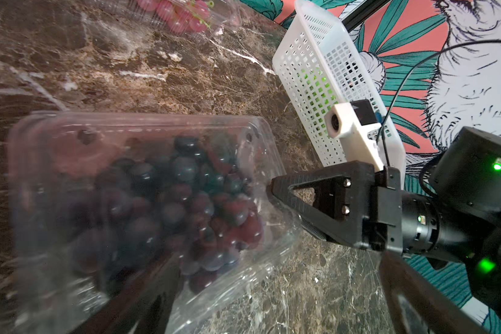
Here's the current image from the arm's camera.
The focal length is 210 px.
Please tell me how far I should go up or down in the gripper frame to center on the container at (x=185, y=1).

11.7 centimetres up

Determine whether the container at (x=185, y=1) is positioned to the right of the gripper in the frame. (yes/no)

No

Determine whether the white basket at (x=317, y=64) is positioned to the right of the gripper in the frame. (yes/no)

Yes

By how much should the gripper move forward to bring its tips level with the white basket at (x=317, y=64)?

Roughly 27.0 centimetres

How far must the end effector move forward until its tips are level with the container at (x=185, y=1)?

Roughly 19.4 centimetres

